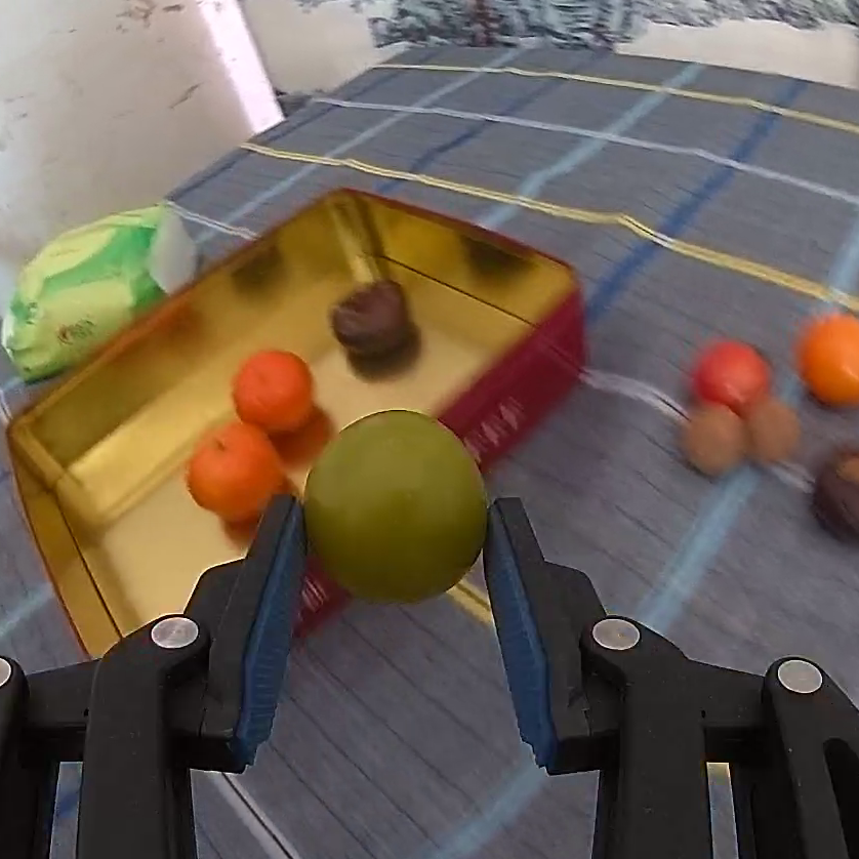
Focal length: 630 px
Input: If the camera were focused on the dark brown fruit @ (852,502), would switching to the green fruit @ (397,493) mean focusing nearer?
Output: Yes
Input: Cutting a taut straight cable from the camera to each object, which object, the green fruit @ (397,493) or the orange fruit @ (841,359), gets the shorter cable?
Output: The green fruit
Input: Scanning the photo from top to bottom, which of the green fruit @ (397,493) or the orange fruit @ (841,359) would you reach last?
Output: The green fruit
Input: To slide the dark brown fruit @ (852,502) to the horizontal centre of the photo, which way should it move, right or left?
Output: Left
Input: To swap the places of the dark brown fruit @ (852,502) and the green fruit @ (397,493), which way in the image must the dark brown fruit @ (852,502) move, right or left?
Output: Left
